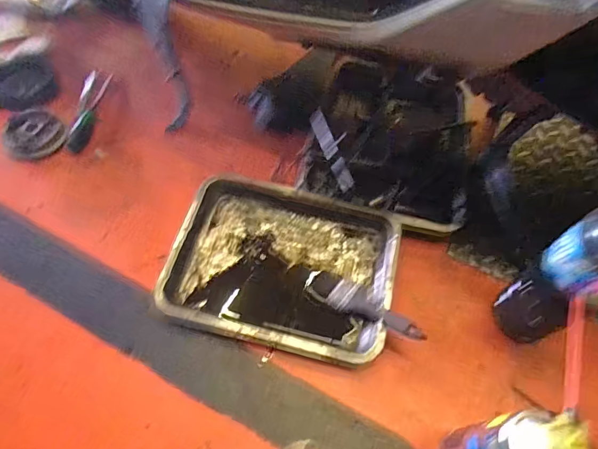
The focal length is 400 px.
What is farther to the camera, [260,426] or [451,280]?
[451,280]

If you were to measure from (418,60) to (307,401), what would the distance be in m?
0.48

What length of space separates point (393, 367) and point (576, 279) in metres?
0.27

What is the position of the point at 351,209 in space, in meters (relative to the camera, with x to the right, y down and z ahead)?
(0.091, -0.025, 0.689)

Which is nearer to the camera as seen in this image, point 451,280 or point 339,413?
point 339,413

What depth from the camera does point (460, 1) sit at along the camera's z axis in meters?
0.43

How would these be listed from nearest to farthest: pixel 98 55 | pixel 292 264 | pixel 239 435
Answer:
pixel 239 435, pixel 292 264, pixel 98 55

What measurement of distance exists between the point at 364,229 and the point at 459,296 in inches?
7.48

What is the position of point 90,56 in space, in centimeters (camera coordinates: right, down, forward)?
(-50.8, -41.0, 96.9)

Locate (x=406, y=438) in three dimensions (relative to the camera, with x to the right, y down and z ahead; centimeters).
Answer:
(14.5, 28.9, 53.6)

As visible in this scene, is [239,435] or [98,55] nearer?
[239,435]

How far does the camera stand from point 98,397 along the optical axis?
1.845ft

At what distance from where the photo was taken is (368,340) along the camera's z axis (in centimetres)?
58.5

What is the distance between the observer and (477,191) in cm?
69.2

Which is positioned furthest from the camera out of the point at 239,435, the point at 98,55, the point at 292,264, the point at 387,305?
the point at 98,55

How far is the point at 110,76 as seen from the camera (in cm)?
91.6

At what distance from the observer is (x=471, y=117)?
85.6 centimetres

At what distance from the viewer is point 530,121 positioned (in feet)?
2.00

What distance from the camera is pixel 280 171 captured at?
0.71 metres

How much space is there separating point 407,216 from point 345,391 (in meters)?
0.31

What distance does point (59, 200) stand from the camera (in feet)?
2.42

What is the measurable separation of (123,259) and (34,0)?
0.83m

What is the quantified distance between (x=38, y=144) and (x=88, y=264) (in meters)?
0.33
